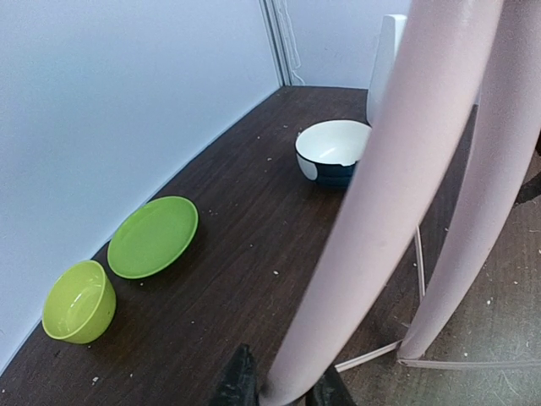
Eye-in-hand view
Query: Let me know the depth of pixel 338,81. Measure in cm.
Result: Depth: 71.9 cm.
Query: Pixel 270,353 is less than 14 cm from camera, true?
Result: no
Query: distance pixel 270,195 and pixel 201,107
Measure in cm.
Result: Looks like 28.4 cm.
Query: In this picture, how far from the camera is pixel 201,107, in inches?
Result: 21.7 in.
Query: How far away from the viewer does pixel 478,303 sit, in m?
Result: Estimated at 0.223 m.
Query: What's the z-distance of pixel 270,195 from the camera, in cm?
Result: Around 40.5 cm.
